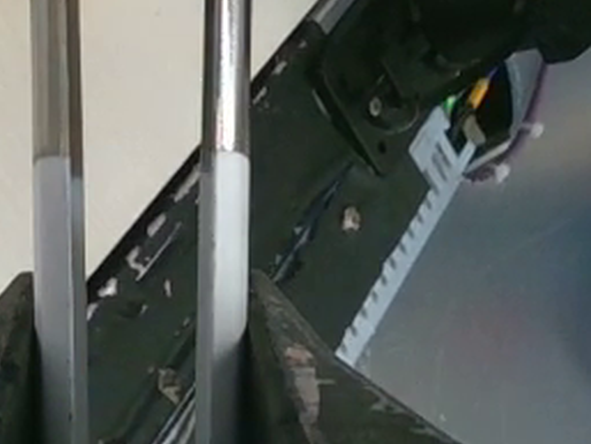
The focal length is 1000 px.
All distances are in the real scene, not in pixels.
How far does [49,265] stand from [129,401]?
26.8 centimetres

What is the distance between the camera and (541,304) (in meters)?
0.606

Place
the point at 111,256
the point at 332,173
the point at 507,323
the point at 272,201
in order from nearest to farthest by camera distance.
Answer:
1. the point at 111,256
2. the point at 272,201
3. the point at 332,173
4. the point at 507,323

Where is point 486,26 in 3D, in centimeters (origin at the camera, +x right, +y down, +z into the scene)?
(8.8, -9.3, 48.2)

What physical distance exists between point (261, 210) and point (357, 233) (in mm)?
64

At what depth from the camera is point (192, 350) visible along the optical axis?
39.8 centimetres

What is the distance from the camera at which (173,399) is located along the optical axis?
38.9 centimetres

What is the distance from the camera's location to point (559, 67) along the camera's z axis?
641mm

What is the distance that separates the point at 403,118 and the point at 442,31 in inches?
1.83

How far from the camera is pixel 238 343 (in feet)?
0.379

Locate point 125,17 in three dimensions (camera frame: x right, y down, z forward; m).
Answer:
(-0.067, -0.080, 0.382)

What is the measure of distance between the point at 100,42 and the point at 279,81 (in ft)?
0.324

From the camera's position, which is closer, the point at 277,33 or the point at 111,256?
the point at 111,256

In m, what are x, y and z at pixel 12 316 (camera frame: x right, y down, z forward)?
(-0.035, 0.012, 0.118)

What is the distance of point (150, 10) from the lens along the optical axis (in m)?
0.391

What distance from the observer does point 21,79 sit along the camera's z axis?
0.344 m

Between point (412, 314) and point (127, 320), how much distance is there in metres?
0.182

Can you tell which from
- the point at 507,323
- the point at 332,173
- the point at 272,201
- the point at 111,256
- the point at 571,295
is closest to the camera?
the point at 111,256

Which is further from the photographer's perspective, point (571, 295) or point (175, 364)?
point (571, 295)

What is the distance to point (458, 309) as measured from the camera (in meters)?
0.541

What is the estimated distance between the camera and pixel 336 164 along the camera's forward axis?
0.471 m

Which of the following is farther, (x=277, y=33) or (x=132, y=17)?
(x=277, y=33)
